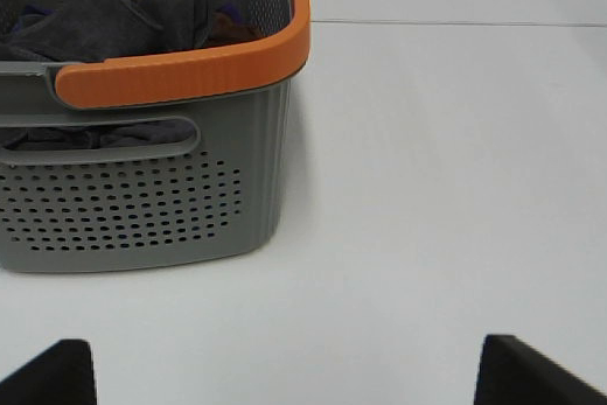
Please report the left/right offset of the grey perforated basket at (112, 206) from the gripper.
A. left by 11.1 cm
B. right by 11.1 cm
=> A. left by 11.1 cm
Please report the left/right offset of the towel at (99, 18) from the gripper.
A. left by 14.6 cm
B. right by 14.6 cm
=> A. left by 14.6 cm
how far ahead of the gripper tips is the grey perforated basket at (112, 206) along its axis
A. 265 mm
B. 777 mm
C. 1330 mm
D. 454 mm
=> A. 265 mm
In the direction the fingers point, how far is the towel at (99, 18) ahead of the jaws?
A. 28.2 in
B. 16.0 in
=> B. 16.0 in
